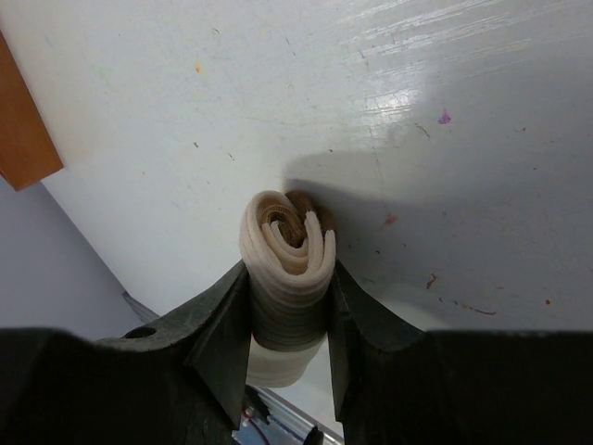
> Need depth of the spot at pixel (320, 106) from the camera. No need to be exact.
11 cm
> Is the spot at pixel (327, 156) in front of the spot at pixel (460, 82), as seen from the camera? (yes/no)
no
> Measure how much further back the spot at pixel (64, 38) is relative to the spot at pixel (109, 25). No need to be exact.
4 cm
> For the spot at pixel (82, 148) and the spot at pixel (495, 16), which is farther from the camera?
the spot at pixel (82, 148)
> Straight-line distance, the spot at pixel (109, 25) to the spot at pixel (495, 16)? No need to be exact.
16 cm
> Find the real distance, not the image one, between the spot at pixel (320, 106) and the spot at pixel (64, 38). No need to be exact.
18 cm
